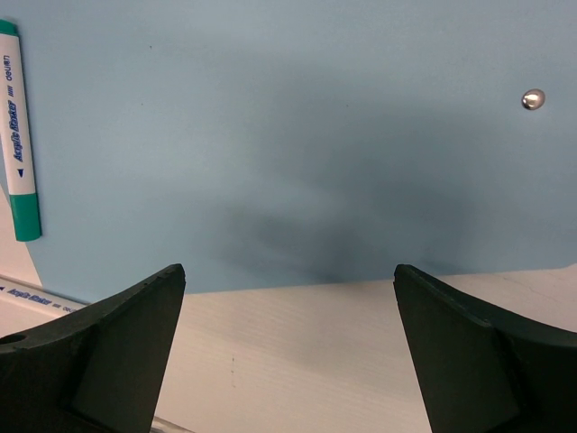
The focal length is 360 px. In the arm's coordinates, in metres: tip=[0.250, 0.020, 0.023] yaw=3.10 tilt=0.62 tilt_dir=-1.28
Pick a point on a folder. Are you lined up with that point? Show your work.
Folder: at (315, 135)
Where the gripper would land if lowered vertically: (304, 246)
Gap right in the image ~ 0.007 m
Gap up in the image ~ 0.055 m
Image right, in the arm's axes = (cos(yaw), sin(yaw)) = (cos(3.10), sin(3.10)) = (-0.999, 0.042)
Image up, in the arm's axes = (-sin(yaw), cos(yaw)) = (-0.042, -0.999)
Move = gap right * image right + gap up * image up = 0.007 * (-0.999, 0.042) + 0.055 * (-0.042, -0.999) = (-0.009, -0.055) m
Goal = tip + move = (0.250, 0.020) + (-0.009, -0.055) = (0.241, -0.035) m
Length of the move = sqrt((-0.009)**2 + (-0.055)**2) = 0.056 m
Lined up (within 0.02 m)? 0.056 >= 0.02, so no
